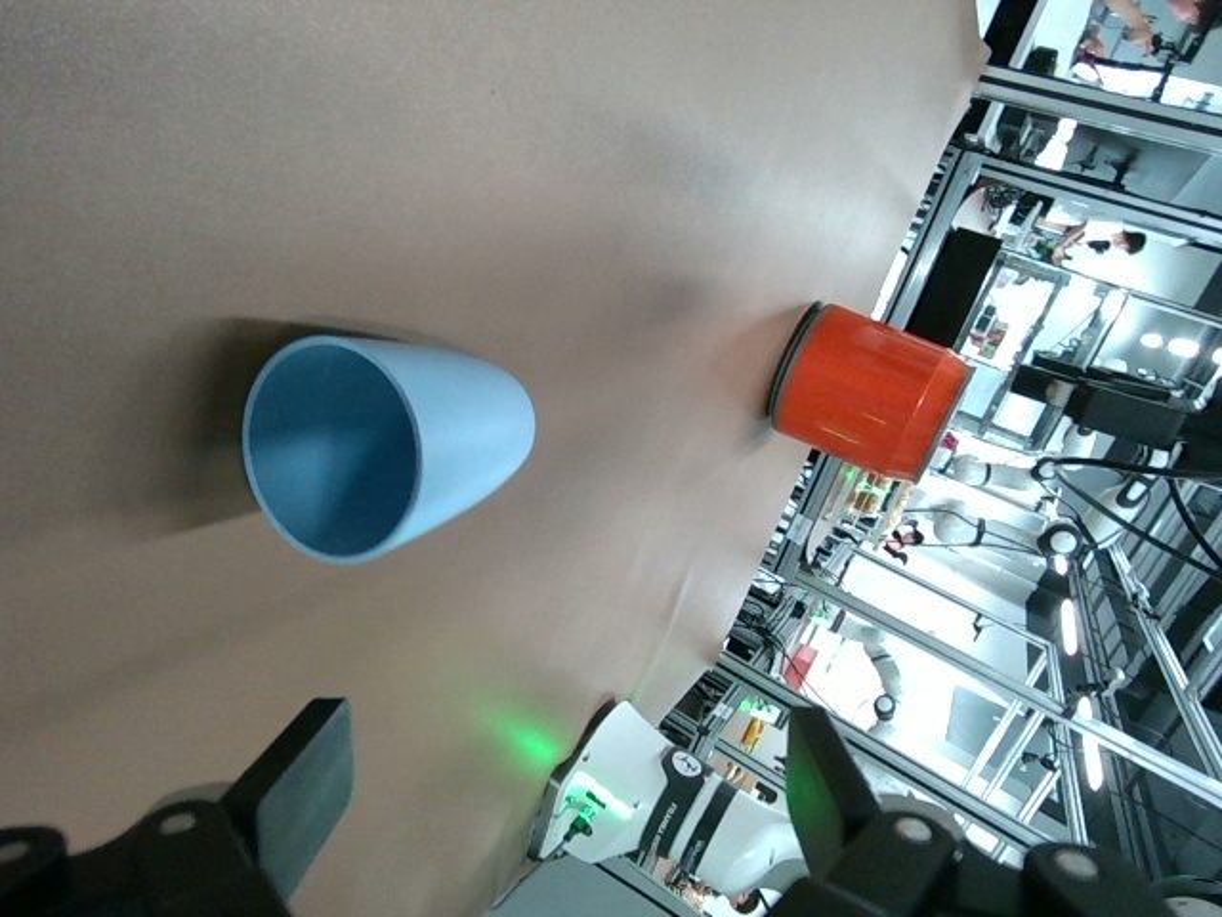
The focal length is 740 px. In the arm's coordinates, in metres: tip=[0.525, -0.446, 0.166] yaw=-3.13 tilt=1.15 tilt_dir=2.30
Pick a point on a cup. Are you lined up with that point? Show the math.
Cup: pixel (382, 449)
Spot straight below the gripper: (130, 448)
Offset right in the picture: about 0.077 m
Offset up in the picture: about -0.068 m
Picture right, in the arm's axes = (cos(yaw), sin(yaw)) = (cos(-3.13), sin(-3.13)) = (-1.000, -0.012)
Picture up, in the arm's axes = (-sin(yaw), cos(yaw)) = (0.012, -1.000)
Move = offset right * picture right + offset up * picture up = 0.077 * (-1.000, -0.012) + (-0.068) * (0.012, -1.000) = (-0.078, 0.067) m
New position = tip + move = (0.525, -0.446) + (-0.078, 0.067) = (0.447, -0.379) m
Length of the move = sqrt((-0.078)^2 + 0.067^2) = 0.103 m
Lined up (within 0.02 m)? 0.103 >= 0.02, so no
